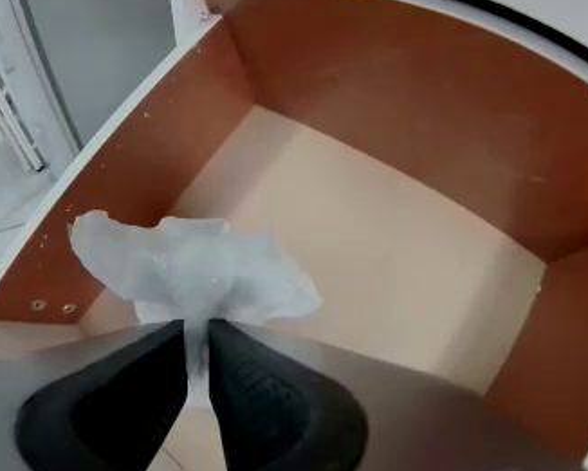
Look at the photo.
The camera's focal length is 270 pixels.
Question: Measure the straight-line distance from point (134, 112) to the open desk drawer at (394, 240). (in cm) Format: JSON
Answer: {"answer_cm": 19.5}

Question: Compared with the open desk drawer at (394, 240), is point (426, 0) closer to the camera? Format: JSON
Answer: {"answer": true}

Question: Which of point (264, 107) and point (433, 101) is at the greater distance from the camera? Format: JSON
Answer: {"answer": "point (264, 107)"}

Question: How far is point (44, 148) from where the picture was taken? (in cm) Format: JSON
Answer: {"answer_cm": 62.9}

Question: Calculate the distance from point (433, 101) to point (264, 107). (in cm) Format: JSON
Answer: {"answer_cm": 14.7}

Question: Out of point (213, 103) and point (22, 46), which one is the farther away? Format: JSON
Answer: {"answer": "point (22, 46)"}

